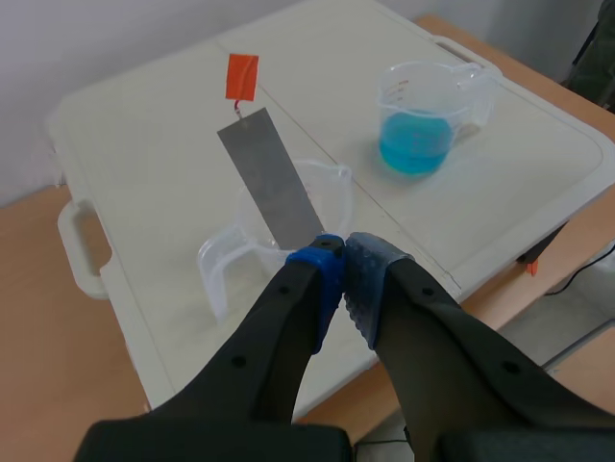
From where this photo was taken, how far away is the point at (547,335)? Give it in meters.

1.216 meters.

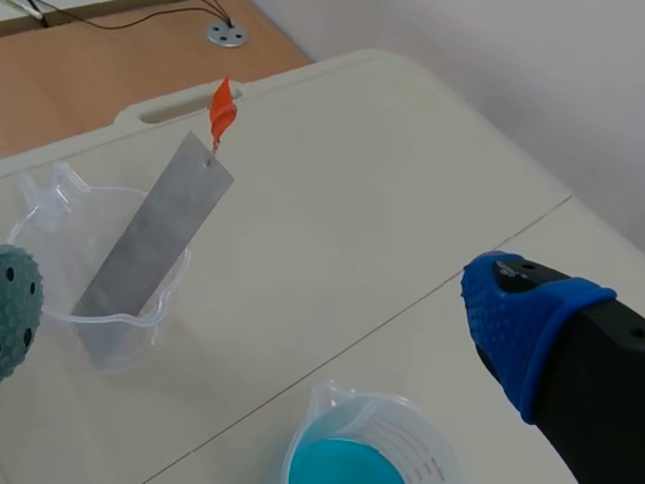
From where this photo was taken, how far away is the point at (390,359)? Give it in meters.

0.374 meters.

